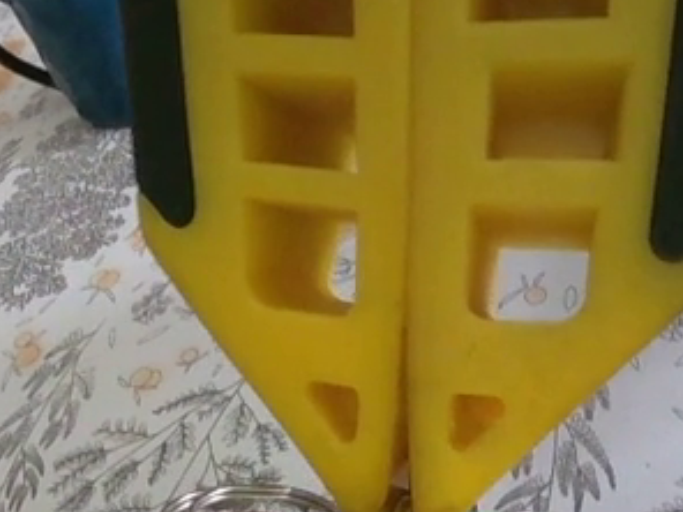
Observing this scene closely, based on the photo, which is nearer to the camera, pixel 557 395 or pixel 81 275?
pixel 557 395

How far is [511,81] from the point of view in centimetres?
7.3

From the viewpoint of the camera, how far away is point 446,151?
0.244 feet

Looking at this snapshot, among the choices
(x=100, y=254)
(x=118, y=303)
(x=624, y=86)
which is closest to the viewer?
(x=624, y=86)

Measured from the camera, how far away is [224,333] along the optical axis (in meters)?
0.085

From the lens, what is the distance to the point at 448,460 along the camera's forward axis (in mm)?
82

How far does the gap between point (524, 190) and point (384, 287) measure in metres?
0.015

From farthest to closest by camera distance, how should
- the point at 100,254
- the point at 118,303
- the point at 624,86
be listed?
the point at 100,254, the point at 118,303, the point at 624,86

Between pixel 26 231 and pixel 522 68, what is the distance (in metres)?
0.406

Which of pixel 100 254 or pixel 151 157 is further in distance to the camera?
pixel 100 254

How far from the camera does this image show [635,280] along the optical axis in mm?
73

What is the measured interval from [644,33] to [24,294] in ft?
1.237

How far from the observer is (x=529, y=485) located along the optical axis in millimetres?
269

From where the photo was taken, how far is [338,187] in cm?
7.8

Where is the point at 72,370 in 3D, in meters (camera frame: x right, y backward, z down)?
(-0.108, -0.360, 0.046)

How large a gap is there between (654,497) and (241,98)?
219mm

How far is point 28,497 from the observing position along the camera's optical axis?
317 mm

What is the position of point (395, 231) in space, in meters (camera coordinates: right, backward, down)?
(0.005, -0.077, -0.002)

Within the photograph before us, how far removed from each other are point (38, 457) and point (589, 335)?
0.295 meters

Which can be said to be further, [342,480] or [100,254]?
[100,254]

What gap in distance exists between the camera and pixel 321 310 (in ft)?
0.281

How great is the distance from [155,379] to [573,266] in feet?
0.531

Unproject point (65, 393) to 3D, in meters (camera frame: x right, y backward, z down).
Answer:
(-0.108, -0.350, 0.054)
